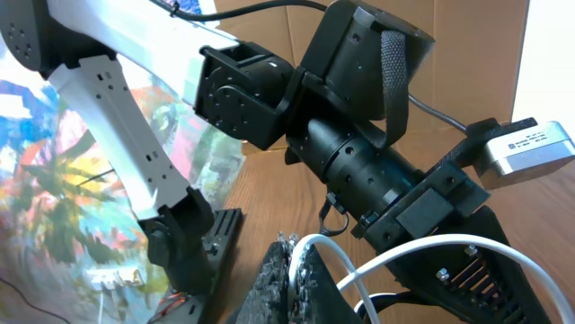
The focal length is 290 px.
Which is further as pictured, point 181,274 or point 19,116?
point 19,116

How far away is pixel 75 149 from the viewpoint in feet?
3.34

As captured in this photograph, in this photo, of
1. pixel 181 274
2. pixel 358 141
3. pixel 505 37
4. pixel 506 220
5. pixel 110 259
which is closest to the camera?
pixel 358 141

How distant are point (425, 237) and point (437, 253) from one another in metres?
0.02

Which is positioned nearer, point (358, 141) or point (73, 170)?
point (358, 141)

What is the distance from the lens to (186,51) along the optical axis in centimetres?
21.9

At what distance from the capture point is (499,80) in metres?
0.81

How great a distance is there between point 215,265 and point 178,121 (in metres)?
0.62

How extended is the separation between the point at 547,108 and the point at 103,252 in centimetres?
156.8

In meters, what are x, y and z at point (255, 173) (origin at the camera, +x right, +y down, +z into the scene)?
(-0.082, 0.036, 0.819)

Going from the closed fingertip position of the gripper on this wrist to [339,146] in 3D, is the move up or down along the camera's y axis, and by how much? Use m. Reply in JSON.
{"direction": "up", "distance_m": 0.045}

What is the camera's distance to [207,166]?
1.01 meters

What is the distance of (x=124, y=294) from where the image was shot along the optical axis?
4.238 feet

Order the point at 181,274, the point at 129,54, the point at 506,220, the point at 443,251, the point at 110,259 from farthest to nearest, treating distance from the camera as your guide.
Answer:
the point at 110,259, the point at 506,220, the point at 181,274, the point at 129,54, the point at 443,251

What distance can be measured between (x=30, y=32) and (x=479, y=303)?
405mm

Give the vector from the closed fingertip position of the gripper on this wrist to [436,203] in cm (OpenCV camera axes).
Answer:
(8.1, -1.2, 6.1)

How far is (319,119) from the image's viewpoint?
0.21 m

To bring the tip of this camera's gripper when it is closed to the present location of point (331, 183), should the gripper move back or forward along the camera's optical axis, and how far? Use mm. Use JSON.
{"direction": "forward", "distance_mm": 110}

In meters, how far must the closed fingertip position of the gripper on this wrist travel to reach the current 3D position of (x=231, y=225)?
0.50

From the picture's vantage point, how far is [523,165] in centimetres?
16.6

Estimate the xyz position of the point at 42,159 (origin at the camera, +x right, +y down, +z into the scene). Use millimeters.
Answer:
(-880, -3, 1048)

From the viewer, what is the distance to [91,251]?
1204mm

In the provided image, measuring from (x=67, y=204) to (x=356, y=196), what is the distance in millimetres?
1290

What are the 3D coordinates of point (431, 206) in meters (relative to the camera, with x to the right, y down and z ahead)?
(0.079, 0.025, 0.156)

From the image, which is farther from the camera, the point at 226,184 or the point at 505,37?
the point at 226,184

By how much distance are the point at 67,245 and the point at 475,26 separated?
1.64m

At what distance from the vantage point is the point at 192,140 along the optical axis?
0.98 meters
